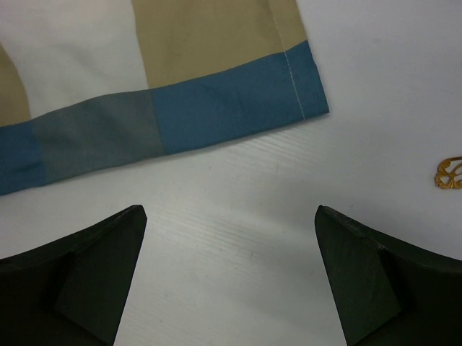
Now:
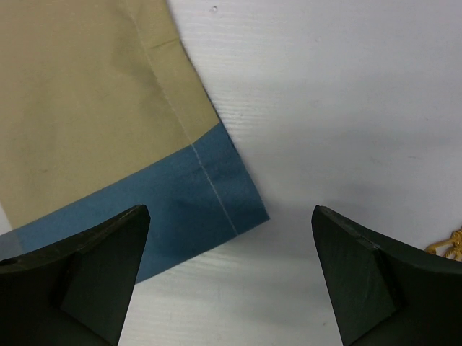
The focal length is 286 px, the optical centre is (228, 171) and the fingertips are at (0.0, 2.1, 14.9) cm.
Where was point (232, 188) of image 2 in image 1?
[306, 86]
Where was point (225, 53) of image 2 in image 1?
out of view
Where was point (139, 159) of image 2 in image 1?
[246, 56]
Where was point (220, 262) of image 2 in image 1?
[284, 144]
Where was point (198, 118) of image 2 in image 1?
[292, 35]
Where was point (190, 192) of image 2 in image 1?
[277, 83]
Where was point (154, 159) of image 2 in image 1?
[256, 57]
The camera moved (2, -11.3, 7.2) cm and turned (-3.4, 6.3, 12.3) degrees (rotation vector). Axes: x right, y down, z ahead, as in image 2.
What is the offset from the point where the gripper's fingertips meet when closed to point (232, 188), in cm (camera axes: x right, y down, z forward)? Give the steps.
In image 1: (306, 86)
Lens distortion: small
Corrected for the turn = (306, 86) rotated by (3.4, -6.3, -12.3) degrees = (253, 58)
Shift in y = 58 - 188 = -130 px
Pixels from centre = 58 - 171 = -113 px
Depth = (focal length × move down - pixels from centre × move ahead) / shift = (286 × (-11.3) - (-113) × 7.2) / (-130) = (-3231.8 - (-813.6)) / (-130) = -2418.2 / (-130) = 18.6 cm
Right of the camera = (x - centre x) × depth / focal length = (232 - 228) × 18.6 / 286 = 0.3 cm
Down from the camera = (y - centre y) × depth / focal length = (188 - 171) × 18.6 / 286 = 1.1 cm
Offset = (right, down, depth) - fingertips = (0.3, 1.1, 18.6) - (0.0, 2.1, 14.9) = (0.3, -1.0, 3.7) cm
Between the fingers? no
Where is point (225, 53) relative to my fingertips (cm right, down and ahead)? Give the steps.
In image 1: out of view, so can't triangulate
Estimated depth ≈ 17.6 cm
Right of the camera = (x - centre x) × depth / focal length = (225 - 228) × 17.6 / 286 = -0.2 cm
Down from the camera = (y - centre y) × depth / focal length = (53 - 171) × 17.6 / 286 = -7.3 cm
Offset = (right, down, depth) - fingertips = (-0.2, -7.3, 17.6) - (0.0, 2.1, 14.9) = (-0.2, -9.4, 2.7) cm
Between the fingers? no
